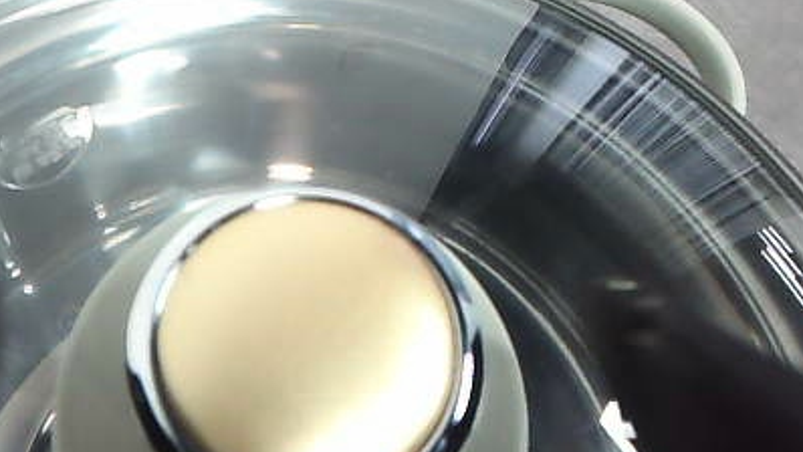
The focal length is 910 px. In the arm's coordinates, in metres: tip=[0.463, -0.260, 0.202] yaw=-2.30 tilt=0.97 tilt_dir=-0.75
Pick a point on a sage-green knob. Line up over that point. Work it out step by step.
Sage-green knob: pixel (303, 372)
Going straight down, the gripper lands at: (296, 305)
Offset right in the picture ≈ 0.000 m
Offset up in the picture ≈ -0.013 m
Picture right, in the arm's axes = (cos(yaw), sin(yaw)) = (cos(-2.30), sin(-2.30)) = (-0.666, -0.746)
Picture up, in the arm's axes = (-sin(yaw), cos(yaw)) = (0.746, -0.666)
Move = offset right × picture right + offset up × picture up = 0.000 × (-0.666, -0.746) + (-0.013) × (0.746, -0.666) = (-0.010, 0.009) m
Target = tip + move = (0.463, -0.260) + (-0.010, 0.009) = (0.453, -0.251) m
Distance to move = √((-0.010)² + 0.009²) = 0.013 m
Lined up before moving (within 0.02 m)? 0.013 < 0.02, so yes
